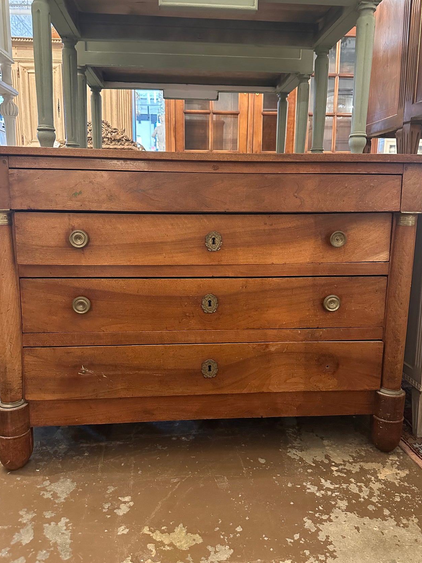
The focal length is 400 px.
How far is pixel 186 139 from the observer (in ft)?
11.2

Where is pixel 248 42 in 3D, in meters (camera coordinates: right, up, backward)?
(0.15, 0.95, -1.58)

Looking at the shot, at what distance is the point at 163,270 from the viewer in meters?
1.16

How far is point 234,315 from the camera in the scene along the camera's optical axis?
3.96 feet

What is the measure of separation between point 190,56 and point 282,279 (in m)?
1.12

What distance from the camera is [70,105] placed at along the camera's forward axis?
5.33 feet

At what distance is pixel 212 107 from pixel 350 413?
283cm

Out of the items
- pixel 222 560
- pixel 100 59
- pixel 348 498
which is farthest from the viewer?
pixel 100 59

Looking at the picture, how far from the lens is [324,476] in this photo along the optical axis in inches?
48.3

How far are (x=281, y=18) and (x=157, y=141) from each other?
3029 millimetres

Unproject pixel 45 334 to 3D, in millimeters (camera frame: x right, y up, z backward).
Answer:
(-482, -154, -1166)

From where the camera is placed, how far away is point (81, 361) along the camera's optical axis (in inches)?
46.6

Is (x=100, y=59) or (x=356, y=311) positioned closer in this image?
(x=356, y=311)

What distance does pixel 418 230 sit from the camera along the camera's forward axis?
1432 mm

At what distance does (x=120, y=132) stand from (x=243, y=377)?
8.72ft

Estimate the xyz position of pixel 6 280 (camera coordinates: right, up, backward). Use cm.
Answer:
(-57, 0, -112)

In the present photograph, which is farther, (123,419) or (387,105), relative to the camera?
(387,105)

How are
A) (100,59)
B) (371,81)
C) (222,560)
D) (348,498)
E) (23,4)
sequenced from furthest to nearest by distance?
1. (23,4)
2. (371,81)
3. (100,59)
4. (348,498)
5. (222,560)

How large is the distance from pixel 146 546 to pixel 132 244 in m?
0.76

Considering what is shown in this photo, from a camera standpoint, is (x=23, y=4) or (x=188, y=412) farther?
(x=23, y=4)

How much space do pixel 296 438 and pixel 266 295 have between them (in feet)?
1.89

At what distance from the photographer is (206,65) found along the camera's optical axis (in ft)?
5.60

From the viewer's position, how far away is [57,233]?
1.11 metres
